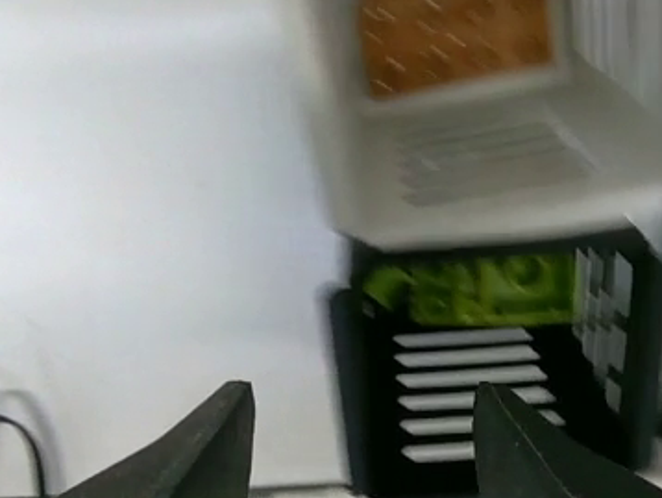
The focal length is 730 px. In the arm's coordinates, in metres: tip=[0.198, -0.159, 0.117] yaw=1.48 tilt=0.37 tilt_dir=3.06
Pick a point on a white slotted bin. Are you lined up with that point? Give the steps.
White slotted bin: at (485, 154)
Spot straight below the gripper: (363, 314)
Gap right in the image ≈ 0.034 m
Gap up in the image ≈ 0.028 m
Image right, in the arm's axes = (cos(yaw), sin(yaw)) = (cos(1.48), sin(1.48)) = (0.091, 0.996)
Image up, in the arm's axes = (-sin(yaw), cos(yaw)) = (-0.996, 0.091)
Move = gap right × image right + gap up × image up = 0.034 × (0.091, 0.996) + 0.028 × (-0.996, 0.091) = (-0.025, 0.036) m
New position = tip + move = (0.198, -0.159) + (-0.025, 0.036) = (0.173, -0.123) m
Length of the move = √((-0.025)² + 0.036²) = 0.044 m
Lined up (within 0.02 m)? 0.044 ≥ 0.02, so no
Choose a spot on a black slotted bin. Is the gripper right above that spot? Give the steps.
Black slotted bin: at (418, 476)
Spot straight below the gripper: (363, 314)
Gap right in the image ≈ 0.016 m
Gap up in the image ≈ -0.061 m
Image right, in the arm's axes = (cos(yaw), sin(yaw)) = (cos(1.48), sin(1.48)) = (0.091, 0.996)
Image up, in the arm's axes = (-sin(yaw), cos(yaw)) = (-0.996, 0.091)
Move = gap right × image right + gap up × image up = 0.016 × (0.091, 0.996) + (-0.061) × (-0.996, 0.091) = (0.062, 0.010) m
New position = tip + move = (0.198, -0.159) + (0.062, 0.010) = (0.260, -0.149) m
Length of the move = √(0.062² + 0.010²) = 0.063 m
Lined up (within 0.02 m)? 0.063 ≥ 0.02, so no
